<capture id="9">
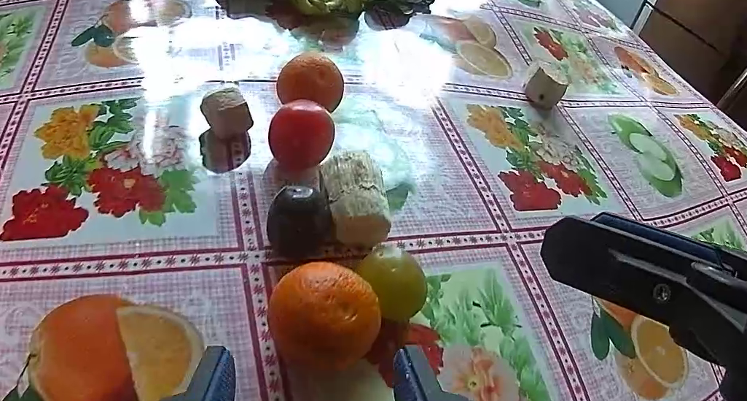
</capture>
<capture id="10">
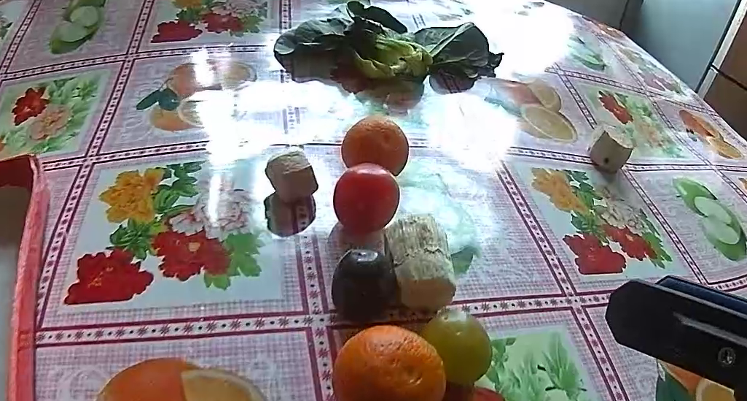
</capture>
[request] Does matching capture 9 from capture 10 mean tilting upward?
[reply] no
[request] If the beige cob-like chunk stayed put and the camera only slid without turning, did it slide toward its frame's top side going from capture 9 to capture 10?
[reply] yes
